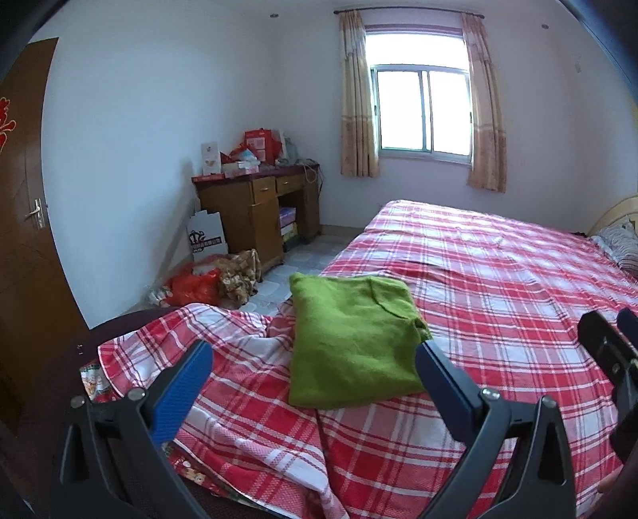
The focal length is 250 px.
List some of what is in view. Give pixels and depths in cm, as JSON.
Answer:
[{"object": "bed", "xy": [499, 288], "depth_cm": 48.7}]

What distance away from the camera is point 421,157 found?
1.95 m

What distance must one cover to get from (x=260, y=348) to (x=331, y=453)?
0.18m

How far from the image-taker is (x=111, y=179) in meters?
1.03

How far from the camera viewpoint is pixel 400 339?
12.17 inches

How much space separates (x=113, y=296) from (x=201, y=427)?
148.9cm

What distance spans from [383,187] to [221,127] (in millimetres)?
1619

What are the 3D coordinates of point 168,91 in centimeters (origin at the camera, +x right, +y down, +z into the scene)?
(-104.6, -131.1, 117.8)

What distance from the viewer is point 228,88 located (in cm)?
167.2

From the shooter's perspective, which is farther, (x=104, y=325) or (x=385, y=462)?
(x=104, y=325)

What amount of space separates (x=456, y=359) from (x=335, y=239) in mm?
2228

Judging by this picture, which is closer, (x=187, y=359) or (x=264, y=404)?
(x=187, y=359)

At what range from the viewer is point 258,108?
82.29 inches

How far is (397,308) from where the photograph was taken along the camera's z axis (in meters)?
0.37

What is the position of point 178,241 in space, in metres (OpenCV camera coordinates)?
(-1.002, -0.226, 1.635)

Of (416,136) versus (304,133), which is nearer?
(416,136)

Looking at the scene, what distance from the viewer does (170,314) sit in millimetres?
422

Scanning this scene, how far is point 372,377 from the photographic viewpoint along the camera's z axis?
269 millimetres
